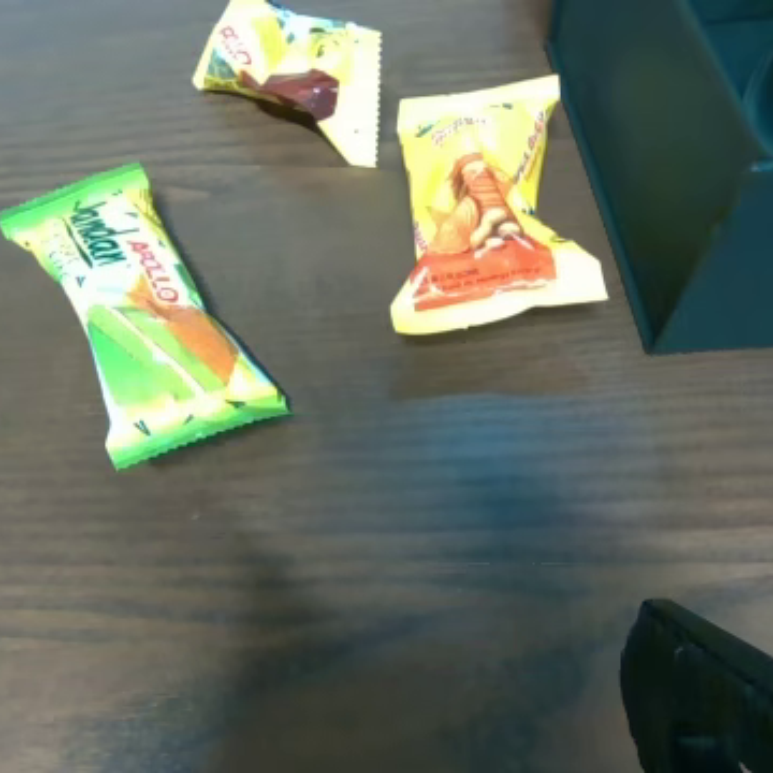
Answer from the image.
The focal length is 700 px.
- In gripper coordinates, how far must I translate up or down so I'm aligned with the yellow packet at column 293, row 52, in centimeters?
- It's 7 cm up.
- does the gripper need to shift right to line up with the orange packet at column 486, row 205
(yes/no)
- yes
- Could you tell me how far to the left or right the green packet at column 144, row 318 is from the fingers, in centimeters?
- 5 cm to the left, roughly.
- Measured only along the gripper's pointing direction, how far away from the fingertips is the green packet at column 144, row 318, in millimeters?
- Roughly 139 mm.
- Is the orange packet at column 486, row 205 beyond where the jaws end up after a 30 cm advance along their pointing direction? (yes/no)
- no
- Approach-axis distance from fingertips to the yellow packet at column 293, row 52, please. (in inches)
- The yellow packet at column 293, row 52: 10 in.
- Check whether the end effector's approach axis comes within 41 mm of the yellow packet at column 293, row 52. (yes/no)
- no
